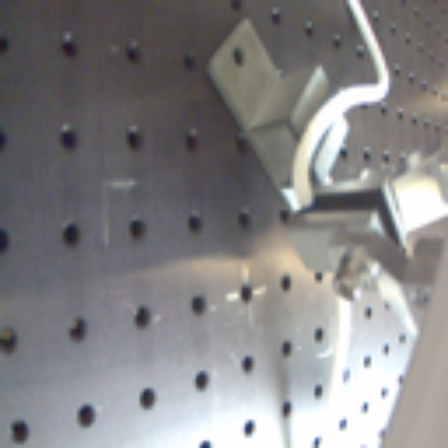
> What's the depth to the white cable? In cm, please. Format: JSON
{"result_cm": 15.8}
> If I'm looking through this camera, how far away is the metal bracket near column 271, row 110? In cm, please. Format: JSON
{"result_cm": 15.1}
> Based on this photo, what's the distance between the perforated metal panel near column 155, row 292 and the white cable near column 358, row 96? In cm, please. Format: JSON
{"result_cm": 11.0}
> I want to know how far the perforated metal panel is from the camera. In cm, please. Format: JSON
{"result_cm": 13.5}
